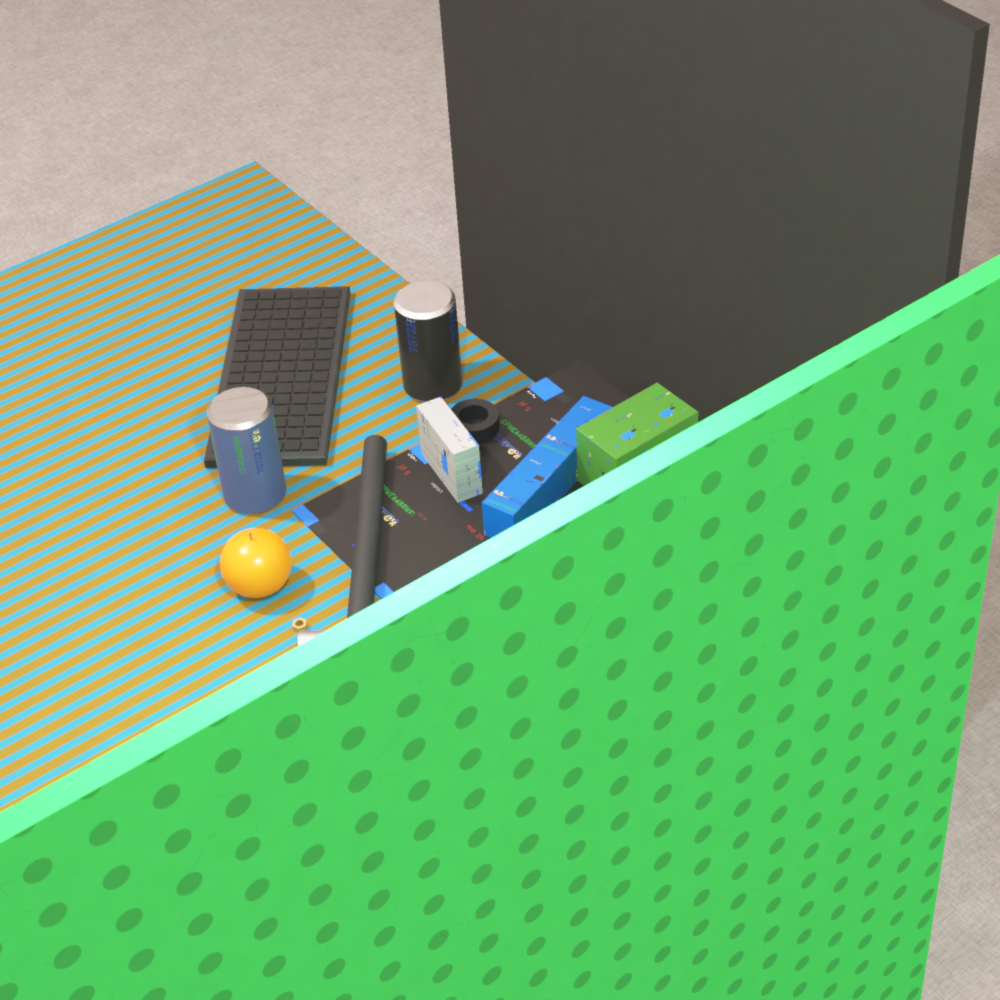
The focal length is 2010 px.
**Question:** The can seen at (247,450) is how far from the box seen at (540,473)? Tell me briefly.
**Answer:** It's about 0.30 m.

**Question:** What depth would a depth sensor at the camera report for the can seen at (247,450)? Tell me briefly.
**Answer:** Roughly 2.01 m from the viewpoint.

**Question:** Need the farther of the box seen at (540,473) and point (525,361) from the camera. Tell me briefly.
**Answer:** It's point (525,361).

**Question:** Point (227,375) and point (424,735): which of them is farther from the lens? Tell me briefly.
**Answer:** Point (227,375) lies farther out.

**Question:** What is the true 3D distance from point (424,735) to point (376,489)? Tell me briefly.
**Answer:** I get 0.75 m.

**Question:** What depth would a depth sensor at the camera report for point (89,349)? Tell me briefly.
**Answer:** Estimated at 2.30 m.

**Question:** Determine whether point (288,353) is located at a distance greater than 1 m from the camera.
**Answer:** Yes.

